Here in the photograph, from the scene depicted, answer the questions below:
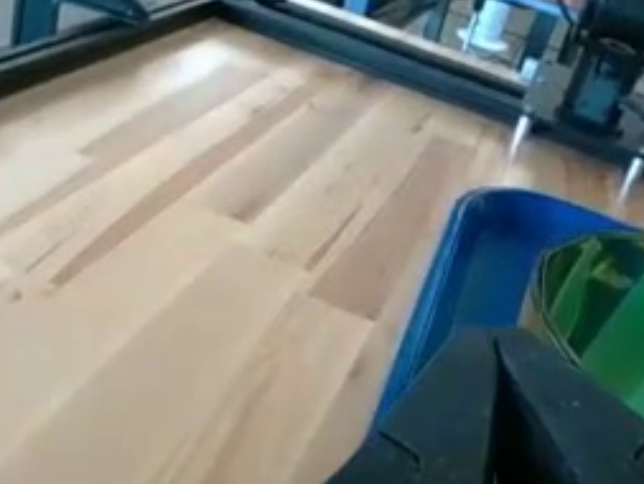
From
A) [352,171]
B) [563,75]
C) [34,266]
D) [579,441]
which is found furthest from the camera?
[563,75]

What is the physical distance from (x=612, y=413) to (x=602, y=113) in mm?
696

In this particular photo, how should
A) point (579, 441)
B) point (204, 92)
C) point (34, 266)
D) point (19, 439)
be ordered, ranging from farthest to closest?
1. point (204, 92)
2. point (34, 266)
3. point (19, 439)
4. point (579, 441)

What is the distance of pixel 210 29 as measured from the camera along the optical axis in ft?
2.518

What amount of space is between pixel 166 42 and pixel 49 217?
0.312 meters

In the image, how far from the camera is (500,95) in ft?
2.490

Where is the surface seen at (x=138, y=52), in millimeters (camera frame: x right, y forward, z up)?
(-142, 672, 151)

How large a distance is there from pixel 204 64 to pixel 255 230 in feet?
0.838

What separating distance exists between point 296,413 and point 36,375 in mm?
105

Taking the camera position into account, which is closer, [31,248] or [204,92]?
[31,248]

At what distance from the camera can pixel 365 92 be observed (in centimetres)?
73.0

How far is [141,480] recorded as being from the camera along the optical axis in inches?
12.27

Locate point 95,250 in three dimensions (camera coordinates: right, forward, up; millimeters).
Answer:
(-111, 427, -4)

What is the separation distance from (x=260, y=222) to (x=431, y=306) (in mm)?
126

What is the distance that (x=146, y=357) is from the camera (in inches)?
14.50

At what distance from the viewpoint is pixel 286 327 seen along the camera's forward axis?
1.344 feet

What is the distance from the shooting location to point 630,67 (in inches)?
27.55

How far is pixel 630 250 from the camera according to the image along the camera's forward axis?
0.185 m

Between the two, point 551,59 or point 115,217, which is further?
point 551,59

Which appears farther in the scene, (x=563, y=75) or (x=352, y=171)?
(x=563, y=75)

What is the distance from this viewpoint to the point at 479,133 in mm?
710

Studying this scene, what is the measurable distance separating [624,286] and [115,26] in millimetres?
564

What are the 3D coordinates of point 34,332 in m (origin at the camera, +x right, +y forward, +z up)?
(-0.120, 0.367, -0.038)
